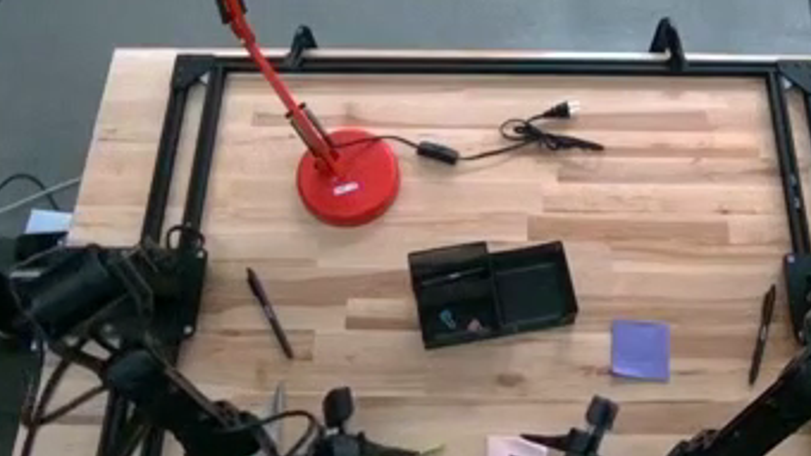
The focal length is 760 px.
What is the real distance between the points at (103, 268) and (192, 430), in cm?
19.6
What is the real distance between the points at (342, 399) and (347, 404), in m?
0.008
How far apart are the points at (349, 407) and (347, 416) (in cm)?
1.1
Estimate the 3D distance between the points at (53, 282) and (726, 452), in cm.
63.7
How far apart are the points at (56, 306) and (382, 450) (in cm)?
40.4
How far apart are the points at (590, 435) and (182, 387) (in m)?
0.450
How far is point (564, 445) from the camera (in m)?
0.861
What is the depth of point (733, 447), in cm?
73.4
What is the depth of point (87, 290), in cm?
65.3
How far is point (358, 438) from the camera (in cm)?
88.6
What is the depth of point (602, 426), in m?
0.858
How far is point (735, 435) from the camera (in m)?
0.728
